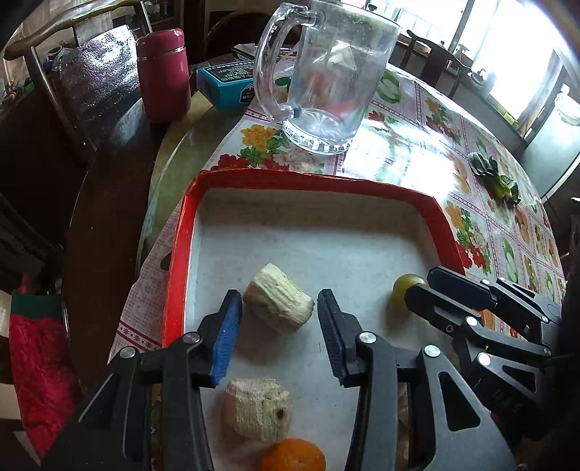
I want to know how far the surface at (229, 235) is from the camera.
Answer: 15.0 centimetres
Work out how far the surface at (198, 245) is from the camera's viewpoint.
Answer: 14.0 centimetres
What is the distance between the camera and the surface at (418, 86)?
Answer: 29.1 centimetres
